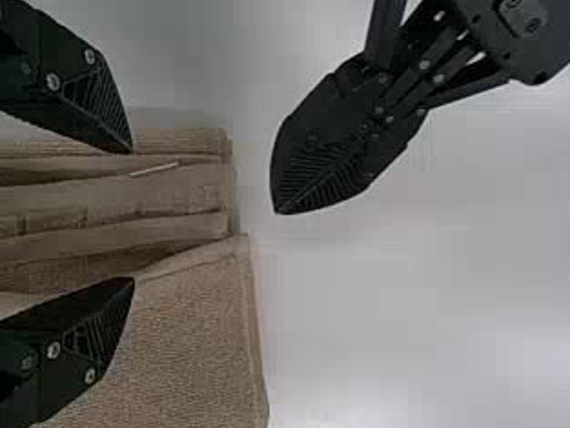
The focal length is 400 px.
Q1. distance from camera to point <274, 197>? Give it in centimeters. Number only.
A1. 22.7

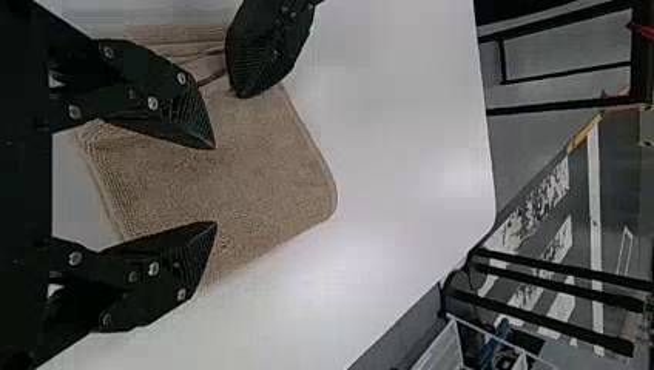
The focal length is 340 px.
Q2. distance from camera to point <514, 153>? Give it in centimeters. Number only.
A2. 274.1

